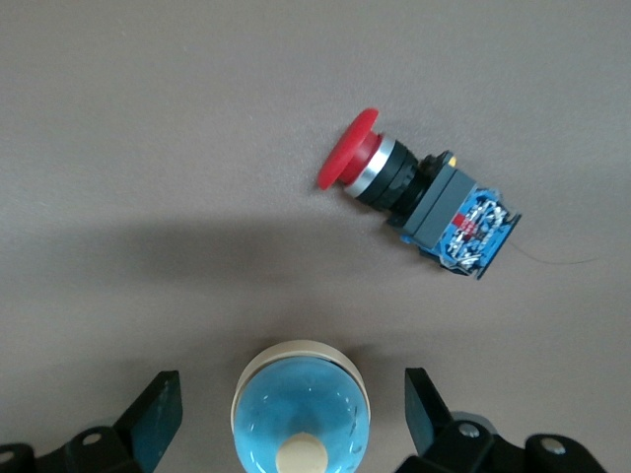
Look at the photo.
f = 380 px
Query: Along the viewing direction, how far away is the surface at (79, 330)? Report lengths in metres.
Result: 0.173 meters
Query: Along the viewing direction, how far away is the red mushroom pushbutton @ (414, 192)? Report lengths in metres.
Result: 0.151 meters
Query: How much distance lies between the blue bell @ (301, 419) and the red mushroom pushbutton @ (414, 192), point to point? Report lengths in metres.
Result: 0.100 meters
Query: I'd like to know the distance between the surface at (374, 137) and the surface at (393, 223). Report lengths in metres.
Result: 0.036 meters
